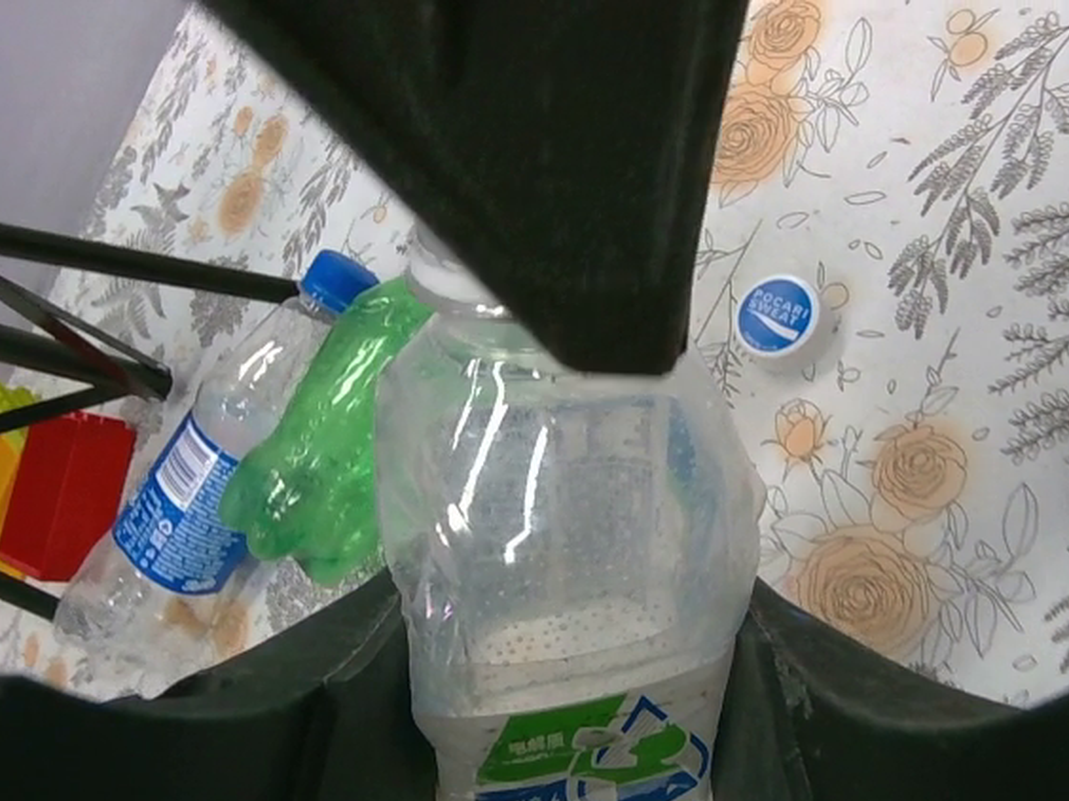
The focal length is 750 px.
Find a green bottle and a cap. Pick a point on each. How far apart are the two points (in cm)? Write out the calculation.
Green bottle: pixel (300, 493), depth ~ 27.7 cm
Cap: pixel (332, 279), depth ~ 31.8 cm
Gap in the image plane ~ 9.0 cm
Depth gap = 31.8 - 27.7 = 4.1 cm
Total distance = sqrt(gap in the image plane**2 + depth gap**2) = sqrt(9.0**2 + 4.1**2) = 9.9 cm
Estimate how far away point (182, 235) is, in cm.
47.0
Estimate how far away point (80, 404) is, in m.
0.409
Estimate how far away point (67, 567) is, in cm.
43.1
